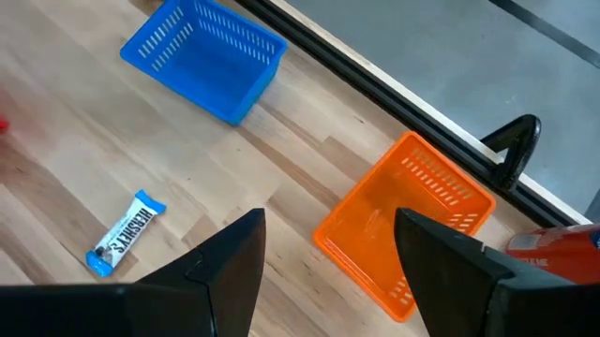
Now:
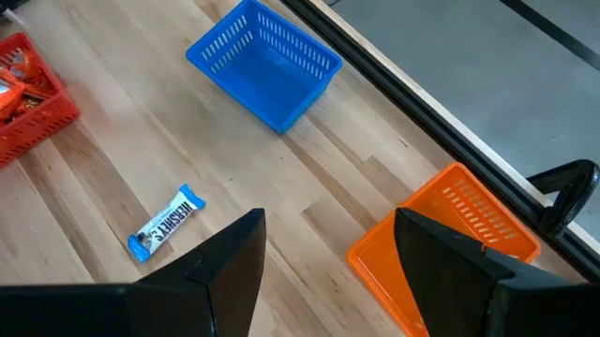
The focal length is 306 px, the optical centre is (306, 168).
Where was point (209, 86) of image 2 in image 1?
[153, 84]
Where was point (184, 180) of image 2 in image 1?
[139, 185]
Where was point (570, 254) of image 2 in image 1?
[523, 204]
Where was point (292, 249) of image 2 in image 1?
hidden
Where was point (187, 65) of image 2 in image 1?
[124, 65]
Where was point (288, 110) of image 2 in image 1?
[239, 100]
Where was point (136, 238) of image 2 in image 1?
[94, 253]
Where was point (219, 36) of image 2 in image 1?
[156, 31]
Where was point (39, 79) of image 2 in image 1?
out of view
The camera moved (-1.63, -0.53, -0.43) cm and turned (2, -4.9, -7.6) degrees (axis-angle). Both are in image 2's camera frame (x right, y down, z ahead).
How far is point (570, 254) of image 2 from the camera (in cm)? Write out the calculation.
In image 1: (523, 204)
Lens distortion: small
With the camera's turn undone = (523, 204) rotated by (-2, 4.9, 7.6) degrees = (558, 250)
Shift in x = 558 - 570 = -12 px
Pixels from centre = 558 - 306 = 252 px
Depth = (focal length * move right - pixels from centre * move ahead) / shift = (306 * (-1.63) - 252 * (-0.43)) / (-12) = (-498.78 - (-108.36)) / (-12) = -390.42 / (-12) = 32.5 cm
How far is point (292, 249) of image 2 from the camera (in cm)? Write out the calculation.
In image 1: hidden, so can't triangulate
Estimated depth ≈ 34.4 cm
